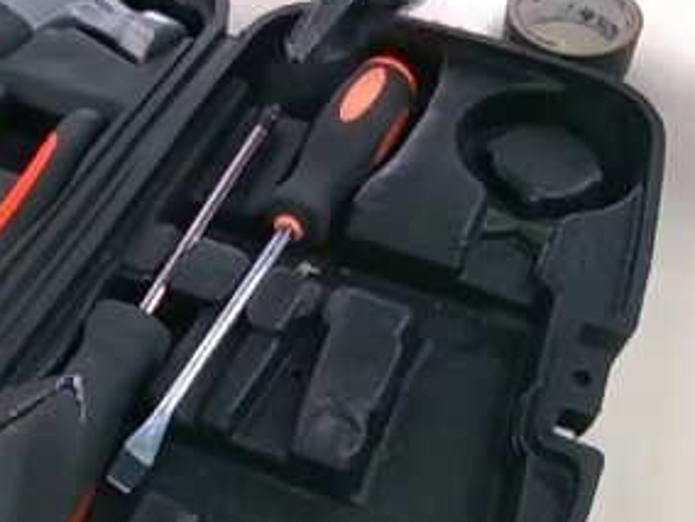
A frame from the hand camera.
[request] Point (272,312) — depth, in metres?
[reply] 0.249
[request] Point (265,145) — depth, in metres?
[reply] 0.305
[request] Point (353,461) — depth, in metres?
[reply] 0.226
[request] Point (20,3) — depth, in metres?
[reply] 0.335
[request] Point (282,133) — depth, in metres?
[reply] 0.310
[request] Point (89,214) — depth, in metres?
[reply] 0.268
